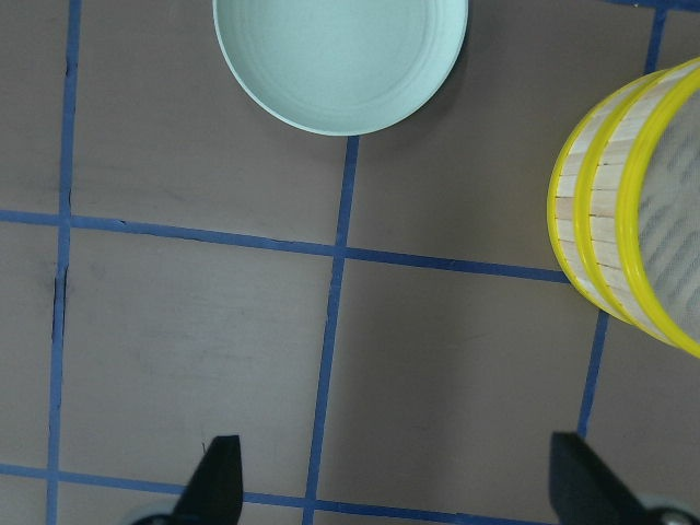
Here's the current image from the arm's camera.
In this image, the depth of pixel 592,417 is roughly 465mm.
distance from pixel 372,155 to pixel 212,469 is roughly 345mm
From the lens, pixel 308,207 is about 441mm away.
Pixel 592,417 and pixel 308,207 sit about 322mm from each other.
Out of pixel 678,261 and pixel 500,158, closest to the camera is pixel 678,261.
